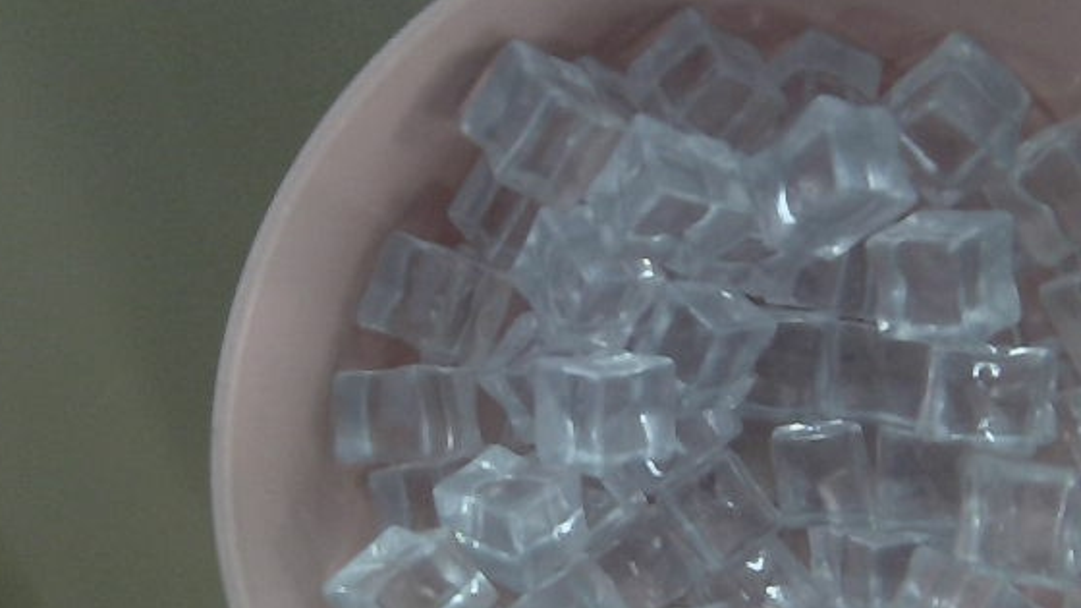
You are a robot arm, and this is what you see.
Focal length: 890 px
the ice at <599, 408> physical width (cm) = 2.9
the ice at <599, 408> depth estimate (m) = 0.174
